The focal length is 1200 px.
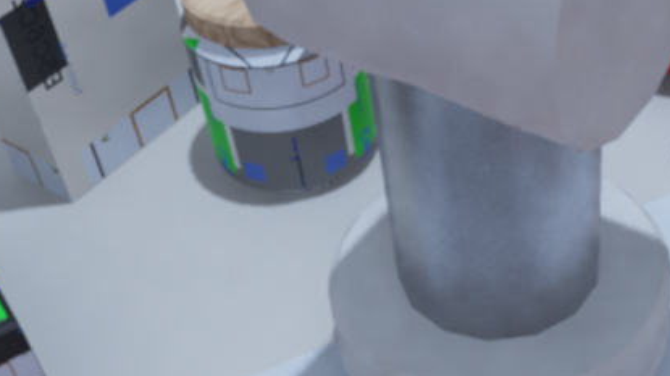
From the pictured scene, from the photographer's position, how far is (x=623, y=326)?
1.436ft

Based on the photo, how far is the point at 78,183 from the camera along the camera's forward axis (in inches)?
22.99

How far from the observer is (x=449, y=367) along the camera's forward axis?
0.436 meters

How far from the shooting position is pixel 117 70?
57.8 cm

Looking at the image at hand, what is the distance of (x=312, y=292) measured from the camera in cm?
52.2

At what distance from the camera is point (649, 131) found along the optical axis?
56.9 centimetres
